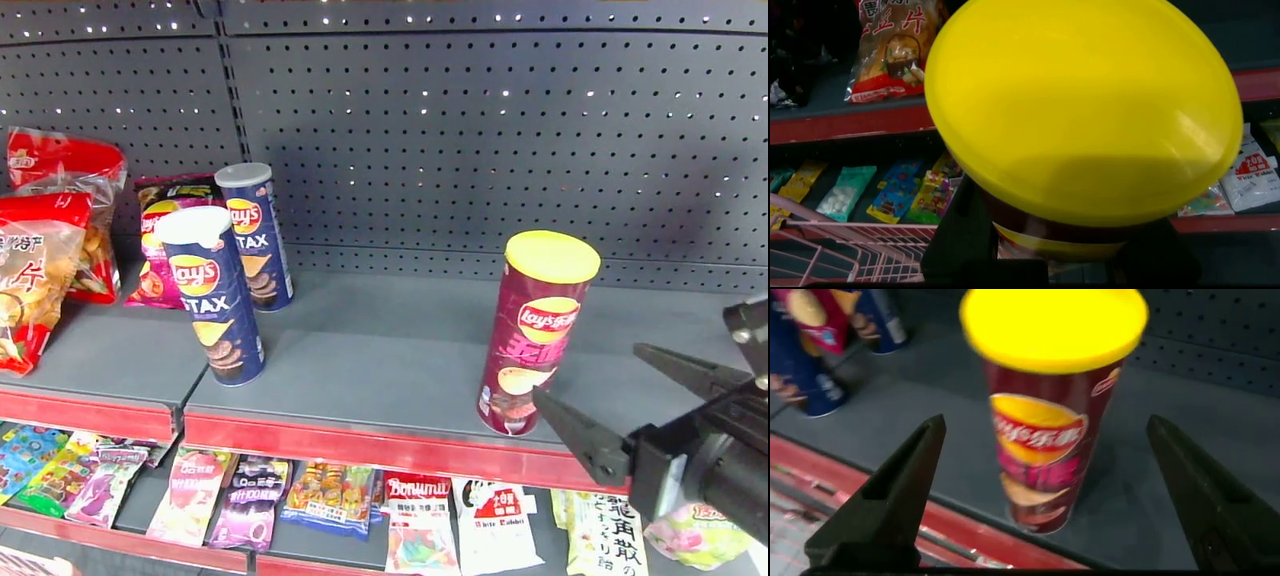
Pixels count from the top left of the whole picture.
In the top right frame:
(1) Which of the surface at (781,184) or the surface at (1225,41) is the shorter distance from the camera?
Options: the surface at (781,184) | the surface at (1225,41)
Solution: the surface at (1225,41)
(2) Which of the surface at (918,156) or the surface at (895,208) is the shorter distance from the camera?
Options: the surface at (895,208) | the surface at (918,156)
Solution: the surface at (895,208)
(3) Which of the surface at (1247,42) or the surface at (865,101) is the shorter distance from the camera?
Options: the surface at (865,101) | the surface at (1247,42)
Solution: the surface at (1247,42)
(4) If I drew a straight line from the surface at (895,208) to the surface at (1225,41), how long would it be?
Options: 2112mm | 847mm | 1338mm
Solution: 847mm
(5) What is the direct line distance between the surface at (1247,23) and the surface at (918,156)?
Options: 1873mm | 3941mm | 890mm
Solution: 890mm
